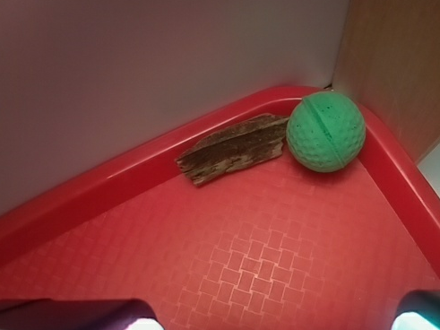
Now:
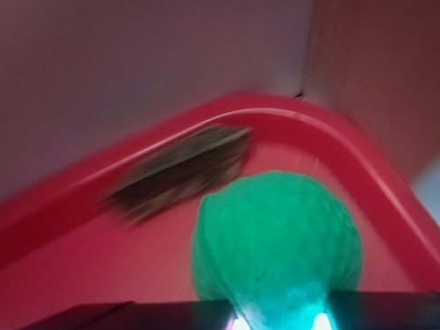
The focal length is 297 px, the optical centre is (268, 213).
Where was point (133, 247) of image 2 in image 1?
[189, 193]
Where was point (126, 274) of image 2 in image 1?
[186, 214]
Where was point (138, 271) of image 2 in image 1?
[195, 211]
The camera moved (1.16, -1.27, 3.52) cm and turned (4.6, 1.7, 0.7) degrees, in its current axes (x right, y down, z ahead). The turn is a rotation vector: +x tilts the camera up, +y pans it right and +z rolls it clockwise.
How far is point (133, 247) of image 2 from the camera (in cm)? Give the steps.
Same point in image 1: (189, 193)
Lens distortion: small
Corrected for the turn = (189, 193) rotated by (-4.6, -1.7, -0.7) degrees = (180, 218)
Disparity in x = 180 - 133 = 47 px
Pixels from centre = 180 - 268 = -88 px
Depth = (focal length × move right - pixels from centre × move ahead) / disparity = (297 × 1.16 - (-88) × 3.52) / 47 = (344.52 - (-309.76)) / 47 = 654.28 / 47 = 13.9 cm
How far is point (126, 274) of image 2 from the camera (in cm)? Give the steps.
Same point in image 1: (186, 214)
Lens distortion: small
Corrected for the turn = (186, 214) rotated by (-4.6, -1.7, -0.7) degrees = (176, 239)
Disparity in x = 176 - 126 = 50 px
Pixels from centre = 176 - 268 = -92 px
Depth = (focal length × move right - pixels from centre × move ahead) / disparity = (297 × 1.16 - (-92) × 3.52) / 50 = (344.52 - (-323.84)) / 50 = 668.36 / 50 = 13.4 cm
